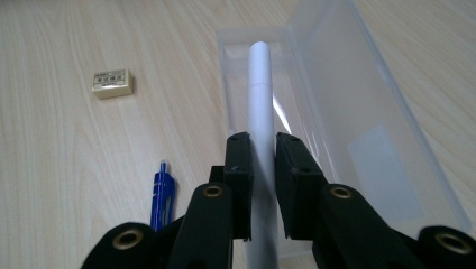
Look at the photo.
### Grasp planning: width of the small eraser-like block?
33 mm

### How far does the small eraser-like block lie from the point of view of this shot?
220 mm

